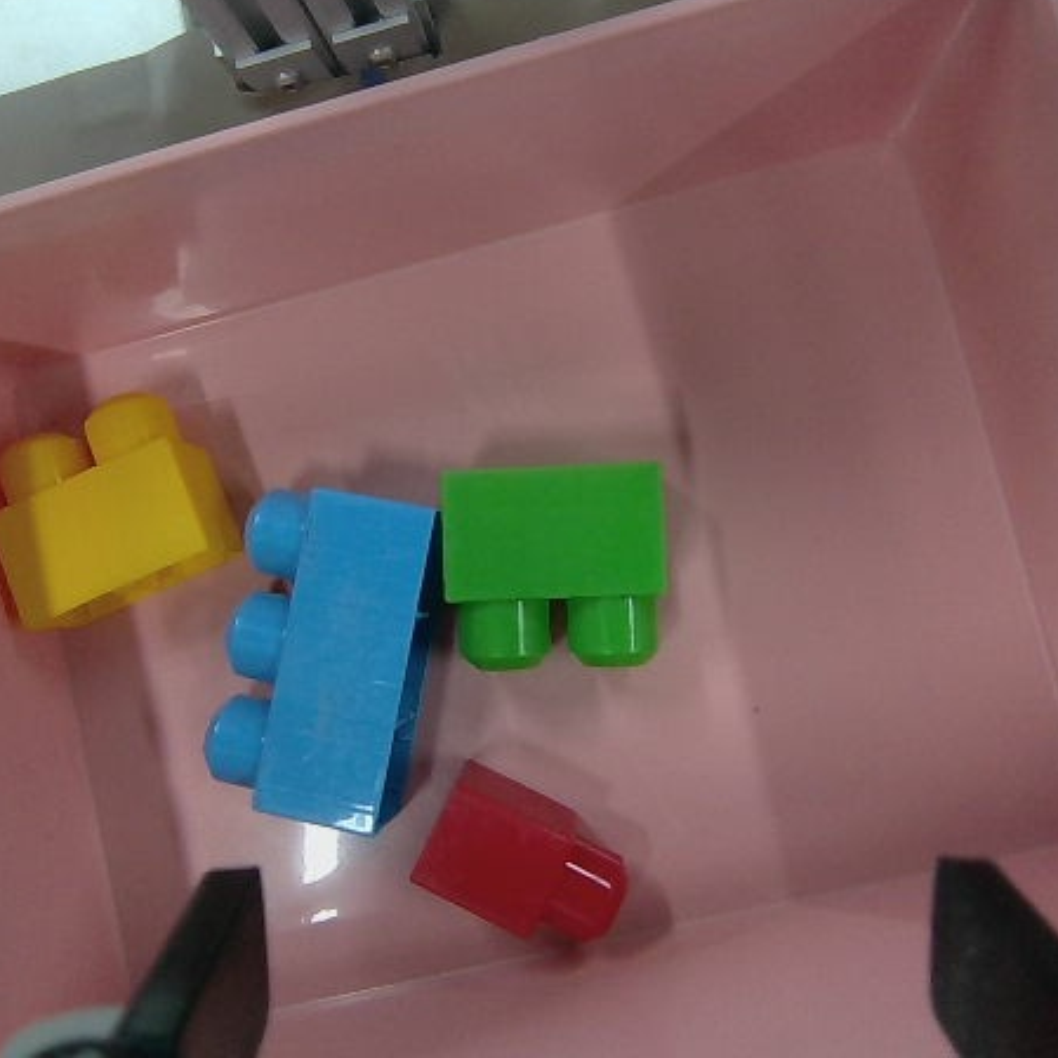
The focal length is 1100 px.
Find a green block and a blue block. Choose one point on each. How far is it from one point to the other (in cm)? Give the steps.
Green block: at (536, 538), depth: about 30.9 cm
Blue block: at (321, 750), depth: about 31.5 cm
Difference across the image: about 8.7 cm
Depth difference = 31.5 - 30.9 = 0.6 cm
Total distance = sqrt(difference across the image^2 + depth difference^2) = sqrt(8.7^2 + 0.6^2) = 8.7 cm
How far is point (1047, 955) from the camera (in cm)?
11.8
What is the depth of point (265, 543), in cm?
32.6
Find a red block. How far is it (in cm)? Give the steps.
Position in the image: (503, 856)
Edges: (440, 820), (619, 909)
Apparent size = sqrt((619 - 440)^2 + (909 - 820)^2) = 200 px
True size: about 5.7 cm
Distance from the camera = focal length * true size / apparent size = 1100 * 5.7 / 200 = 31.4 cm
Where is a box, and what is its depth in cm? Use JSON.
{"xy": [785, 234], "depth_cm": 34.3}
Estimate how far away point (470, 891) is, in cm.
31.2
